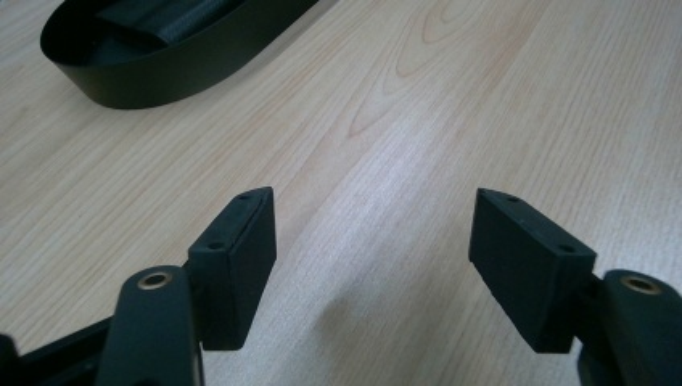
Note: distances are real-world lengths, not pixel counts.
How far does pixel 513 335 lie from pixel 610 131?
0.094 metres

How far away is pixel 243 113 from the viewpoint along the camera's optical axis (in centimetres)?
18.9

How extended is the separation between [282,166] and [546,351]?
0.123m

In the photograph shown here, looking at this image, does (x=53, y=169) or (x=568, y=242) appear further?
(x=53, y=169)

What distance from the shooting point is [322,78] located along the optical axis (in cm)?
19.3

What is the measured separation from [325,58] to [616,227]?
16.1cm

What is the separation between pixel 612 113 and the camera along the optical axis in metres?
0.144

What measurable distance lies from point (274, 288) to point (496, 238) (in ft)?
0.264

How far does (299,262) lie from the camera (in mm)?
134

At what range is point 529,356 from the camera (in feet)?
0.336

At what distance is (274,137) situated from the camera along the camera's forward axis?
174mm

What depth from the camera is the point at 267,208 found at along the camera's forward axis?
9.7 cm

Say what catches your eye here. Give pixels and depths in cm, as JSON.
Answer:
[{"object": "oval tray", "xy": [127, 79], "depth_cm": 19.1}]

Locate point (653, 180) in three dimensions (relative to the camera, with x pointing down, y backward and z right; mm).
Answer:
(-4, -125, 113)

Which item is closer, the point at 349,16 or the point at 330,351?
the point at 330,351

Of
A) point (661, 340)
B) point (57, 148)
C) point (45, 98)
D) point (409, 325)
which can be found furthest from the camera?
point (45, 98)

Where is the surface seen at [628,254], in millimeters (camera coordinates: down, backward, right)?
(20, -113, 94)

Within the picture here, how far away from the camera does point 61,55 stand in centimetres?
22.3
